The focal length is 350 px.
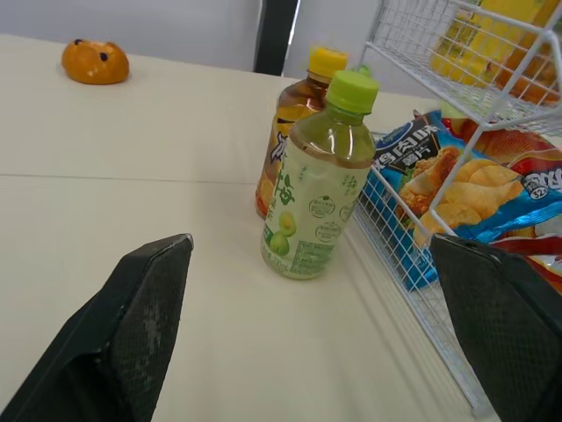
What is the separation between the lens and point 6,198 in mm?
279

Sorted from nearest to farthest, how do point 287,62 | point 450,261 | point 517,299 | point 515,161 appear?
point 517,299
point 450,261
point 515,161
point 287,62

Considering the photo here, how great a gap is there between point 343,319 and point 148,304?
0.21 metres

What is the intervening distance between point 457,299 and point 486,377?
1.8cm

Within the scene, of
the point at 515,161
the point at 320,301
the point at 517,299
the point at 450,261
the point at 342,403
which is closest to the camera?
the point at 517,299

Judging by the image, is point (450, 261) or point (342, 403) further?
point (342, 403)

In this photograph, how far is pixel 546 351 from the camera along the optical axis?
0.06 meters

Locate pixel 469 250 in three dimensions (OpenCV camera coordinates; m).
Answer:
(0.045, 0.009, 0.083)

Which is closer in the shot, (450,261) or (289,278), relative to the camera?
(450,261)

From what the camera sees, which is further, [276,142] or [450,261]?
[276,142]

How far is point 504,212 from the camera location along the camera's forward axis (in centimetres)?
27.8

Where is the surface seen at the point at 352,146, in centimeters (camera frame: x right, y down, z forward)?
(4.4, -4.1, 21.7)

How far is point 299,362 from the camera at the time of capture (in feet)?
0.74

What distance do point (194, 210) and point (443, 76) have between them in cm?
25.9

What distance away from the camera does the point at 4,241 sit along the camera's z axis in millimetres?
246

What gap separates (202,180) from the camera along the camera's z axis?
1.176 ft

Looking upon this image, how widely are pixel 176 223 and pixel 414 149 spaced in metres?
0.23

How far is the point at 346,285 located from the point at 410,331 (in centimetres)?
6.0

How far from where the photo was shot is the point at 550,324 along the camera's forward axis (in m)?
0.06

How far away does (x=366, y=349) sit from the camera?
0.804 ft

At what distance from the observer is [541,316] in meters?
0.06

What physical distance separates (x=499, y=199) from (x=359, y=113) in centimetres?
15.1

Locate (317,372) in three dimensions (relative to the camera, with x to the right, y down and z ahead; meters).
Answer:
(0.023, 0.105, 0.224)
